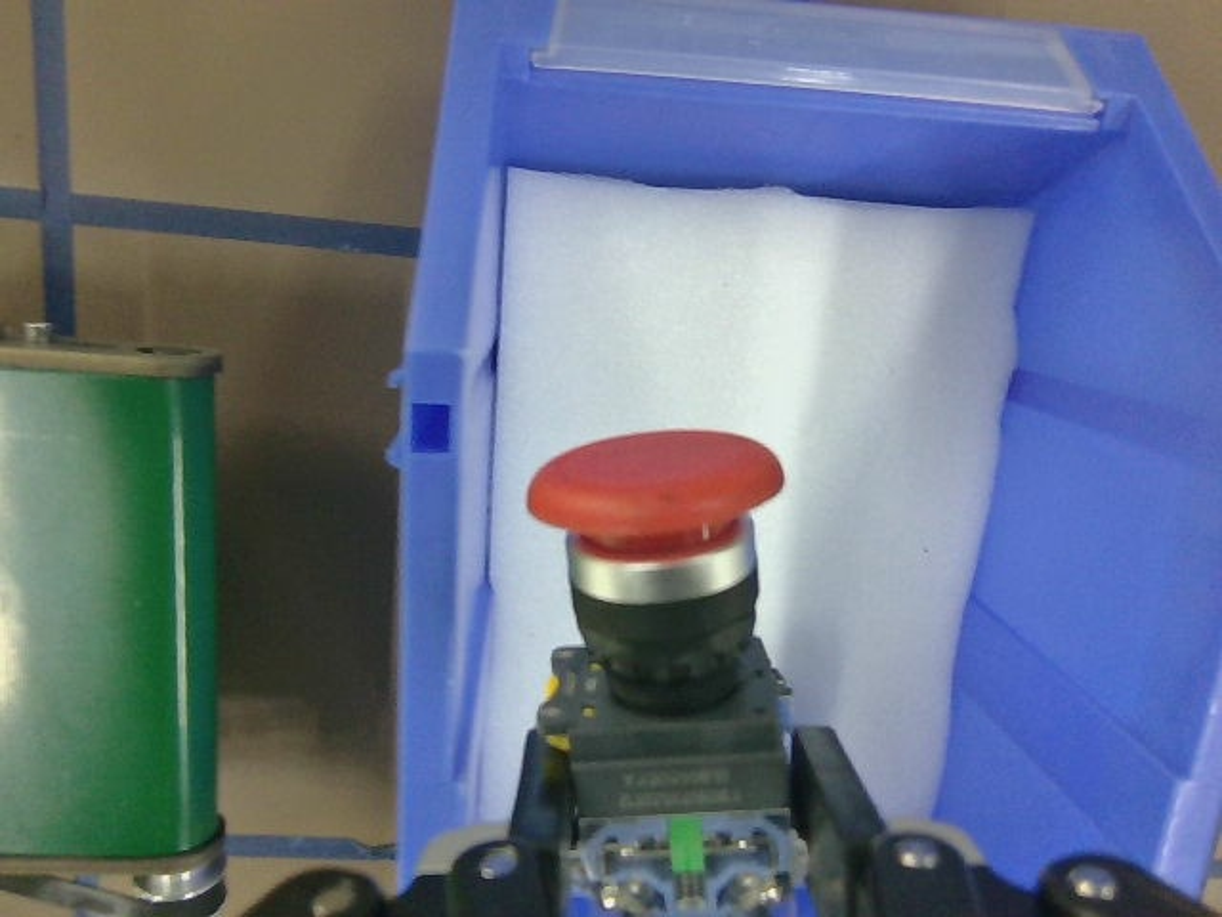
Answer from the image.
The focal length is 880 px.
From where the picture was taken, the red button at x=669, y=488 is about 13.0 centimetres away.
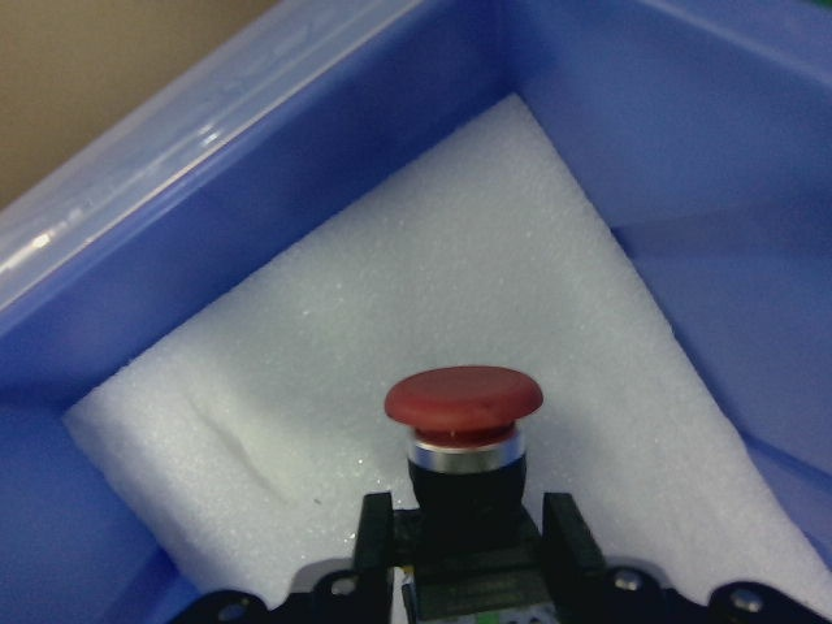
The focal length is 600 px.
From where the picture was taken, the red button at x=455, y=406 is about 14.7 centimetres away.
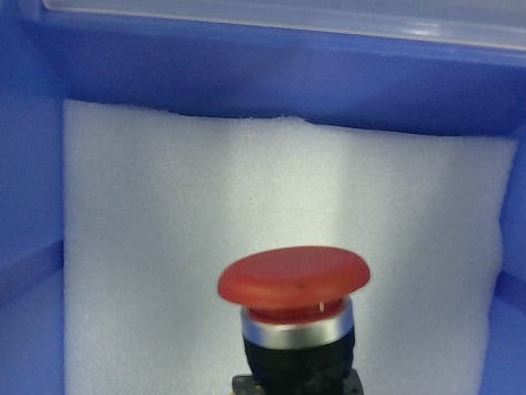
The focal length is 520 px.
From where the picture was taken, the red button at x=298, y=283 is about 13.3 centimetres away.
